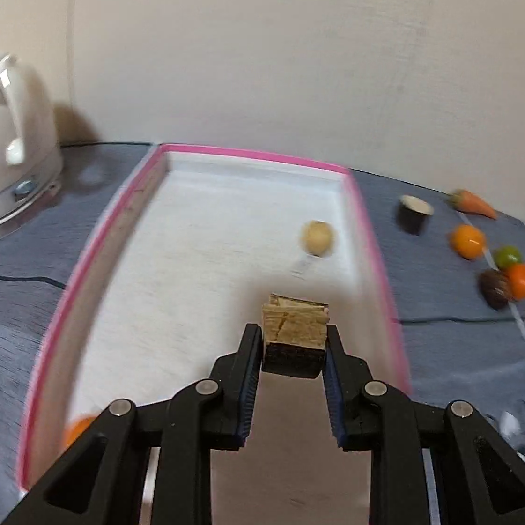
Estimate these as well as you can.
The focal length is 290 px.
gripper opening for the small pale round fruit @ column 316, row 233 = 24 mm
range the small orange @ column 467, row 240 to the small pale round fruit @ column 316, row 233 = 169 mm
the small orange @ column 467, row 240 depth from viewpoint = 255 mm
